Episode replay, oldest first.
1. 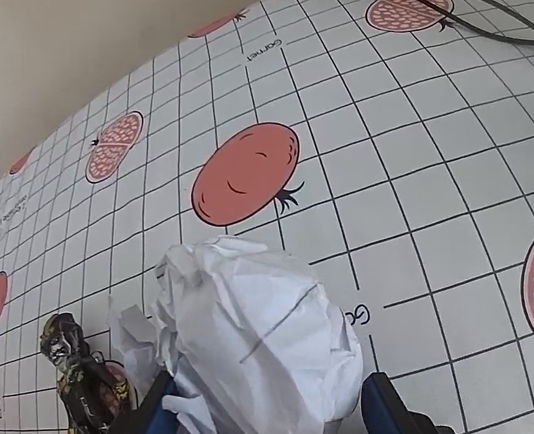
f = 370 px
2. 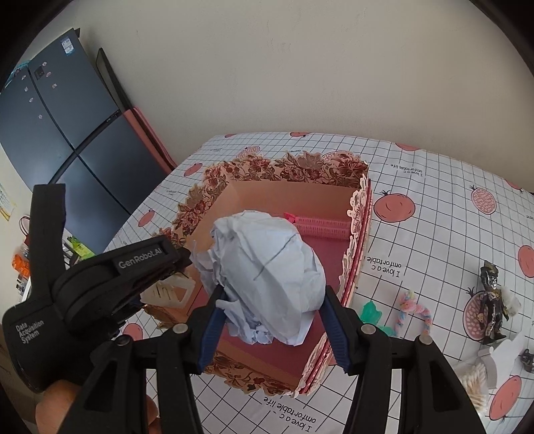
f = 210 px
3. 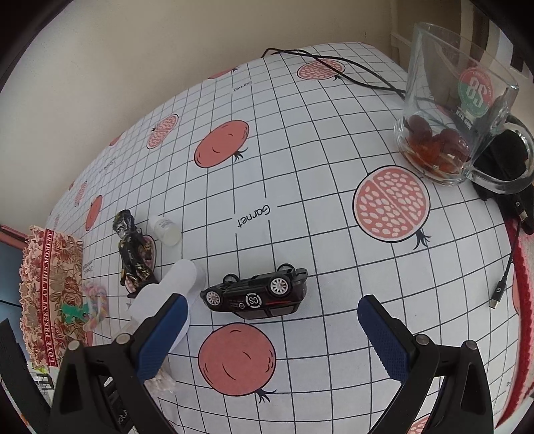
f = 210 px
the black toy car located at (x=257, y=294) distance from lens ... 0.111 meters
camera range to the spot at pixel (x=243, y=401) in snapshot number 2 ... 0.190 meters
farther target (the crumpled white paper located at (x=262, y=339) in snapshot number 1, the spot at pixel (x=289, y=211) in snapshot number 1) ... the spot at pixel (x=289, y=211) in snapshot number 1
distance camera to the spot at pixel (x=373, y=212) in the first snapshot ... 0.168 meters
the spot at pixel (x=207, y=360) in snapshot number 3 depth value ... 0.145 meters
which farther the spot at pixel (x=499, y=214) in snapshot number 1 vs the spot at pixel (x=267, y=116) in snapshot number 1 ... the spot at pixel (x=267, y=116) in snapshot number 1
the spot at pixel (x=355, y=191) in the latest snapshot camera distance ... 0.150 meters
